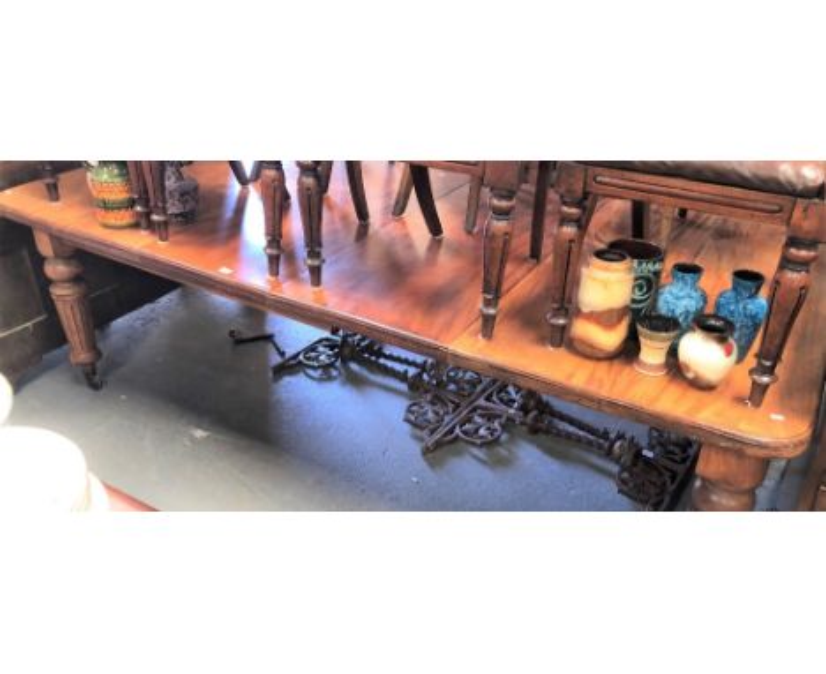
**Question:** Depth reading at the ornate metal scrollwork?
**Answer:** That's 12.7 feet.

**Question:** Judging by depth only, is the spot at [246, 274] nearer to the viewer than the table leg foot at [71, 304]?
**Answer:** Yes.

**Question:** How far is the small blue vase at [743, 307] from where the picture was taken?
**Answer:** 9.3 feet from the camera.

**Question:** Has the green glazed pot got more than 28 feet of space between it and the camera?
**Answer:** No.

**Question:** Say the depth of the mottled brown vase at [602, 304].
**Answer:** About 9.2 feet from the camera.

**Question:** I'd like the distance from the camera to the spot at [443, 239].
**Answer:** 11.6 feet, roughly.

